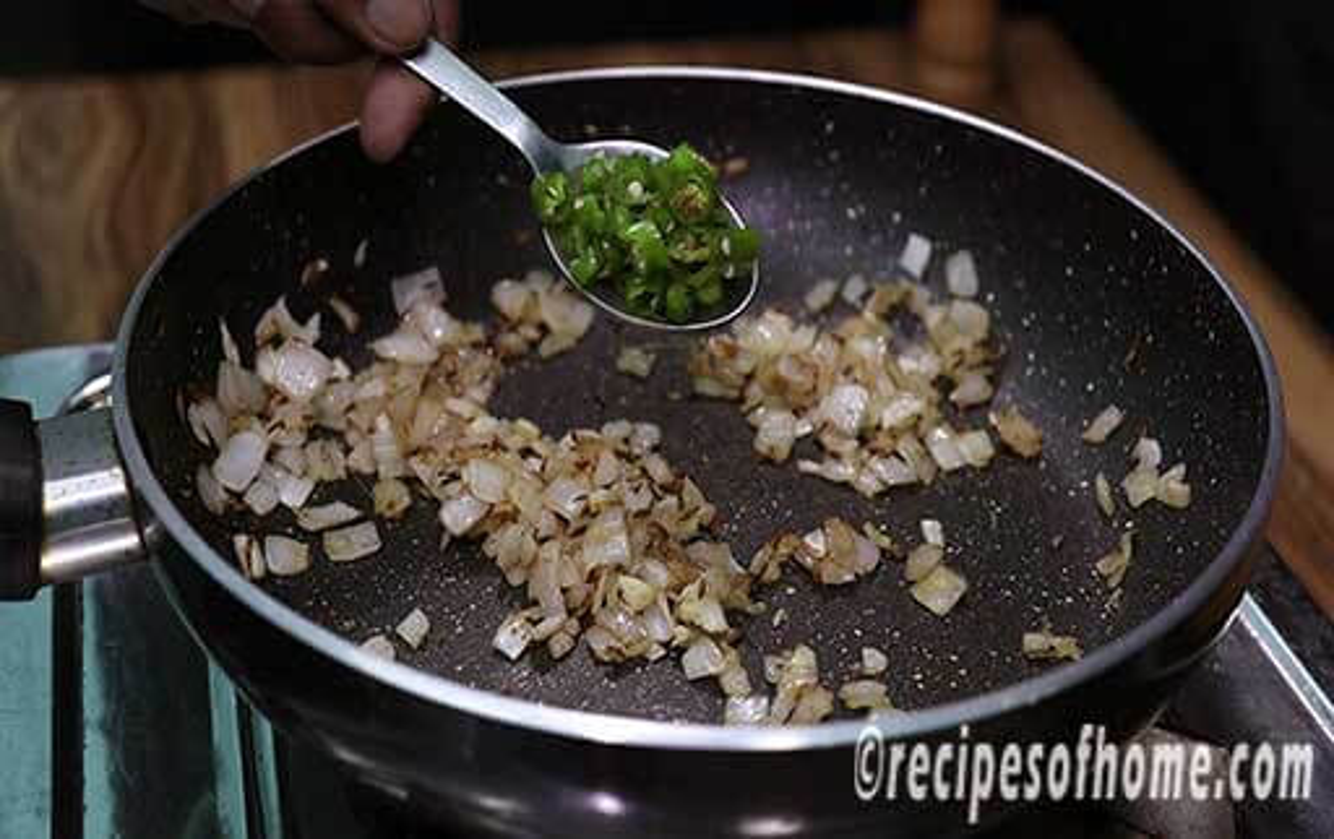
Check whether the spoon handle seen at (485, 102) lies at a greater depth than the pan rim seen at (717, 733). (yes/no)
Yes
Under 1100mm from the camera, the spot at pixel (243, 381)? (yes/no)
Yes
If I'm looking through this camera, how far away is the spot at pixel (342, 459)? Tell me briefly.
Roughly 651mm from the viewpoint.
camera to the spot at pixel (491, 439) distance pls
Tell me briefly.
About 649mm from the camera.
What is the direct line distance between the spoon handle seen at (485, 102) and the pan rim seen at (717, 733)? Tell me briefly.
Straight line: 211mm.
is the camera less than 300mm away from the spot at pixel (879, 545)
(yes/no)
No
